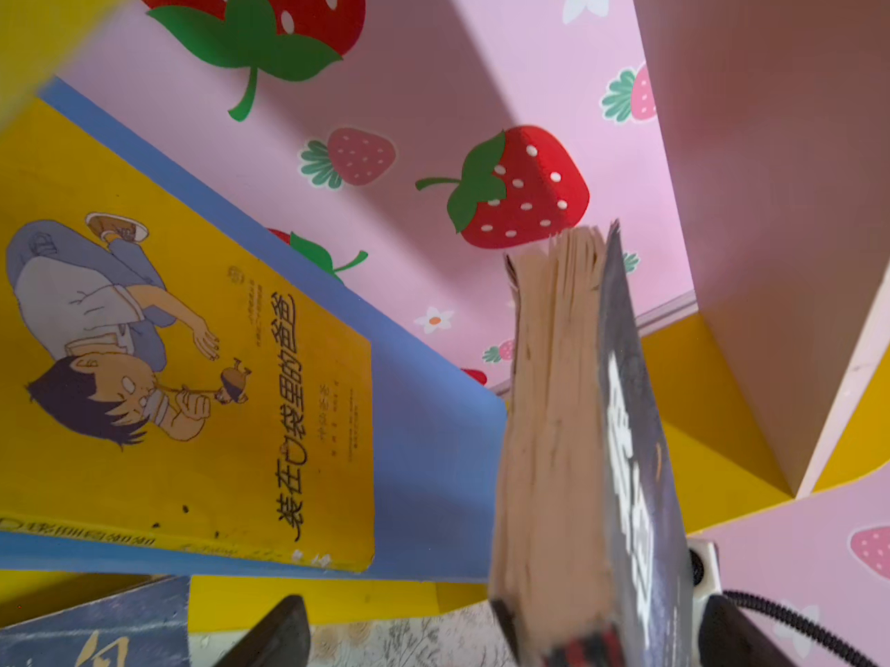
If the photo were rotated a quarter turn clockwise, would the cartoon boy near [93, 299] end up nearer the top or bottom? top
If the arm jogs its gripper a bit to the right in the camera image, does that move it toward or away from the cartoon boy? away from
Would it be wrong to say the cover near [121, 391] is in the left half of the picture? no
